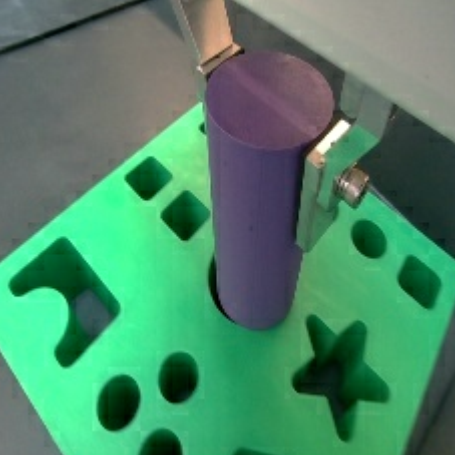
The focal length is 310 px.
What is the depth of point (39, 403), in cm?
15.5
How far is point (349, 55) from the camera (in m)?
0.08
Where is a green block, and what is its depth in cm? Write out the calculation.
Position in the image: (223, 397)
Endpoints: (26, 244), (408, 440)
Size in the image = sqrt((408 - 26)**2 + (440 - 244)**2) = 429 px
Actual size ~ 23.9 cm
Depth = focal length * actual size / size in the image = 310 * 23.9 / 429 = 17.3 cm
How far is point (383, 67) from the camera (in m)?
0.07
